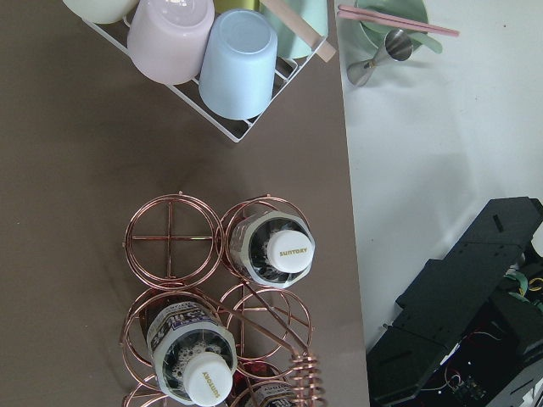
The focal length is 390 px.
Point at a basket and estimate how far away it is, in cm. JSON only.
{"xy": [170, 233], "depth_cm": 46.2}
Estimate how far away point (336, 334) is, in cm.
51.1
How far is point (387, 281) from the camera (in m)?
0.65
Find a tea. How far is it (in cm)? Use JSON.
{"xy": [280, 248], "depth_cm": 27.6}
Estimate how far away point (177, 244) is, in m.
0.46
